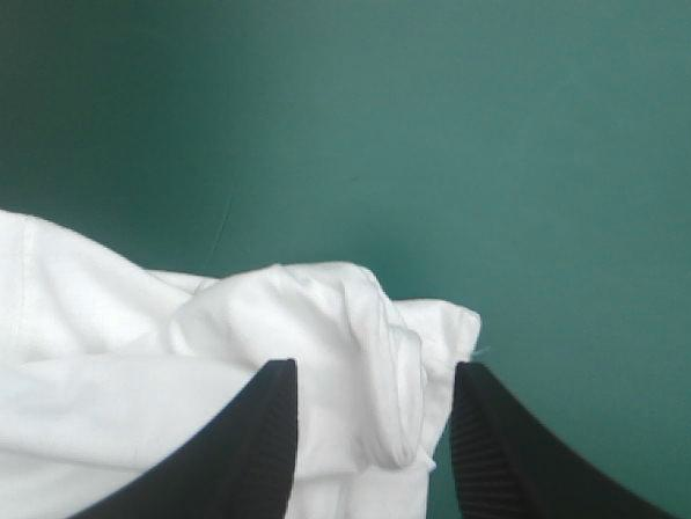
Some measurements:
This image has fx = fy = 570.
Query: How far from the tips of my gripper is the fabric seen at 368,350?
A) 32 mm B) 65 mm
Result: B)
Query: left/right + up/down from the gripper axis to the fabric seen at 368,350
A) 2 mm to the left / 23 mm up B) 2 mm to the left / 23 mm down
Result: B)
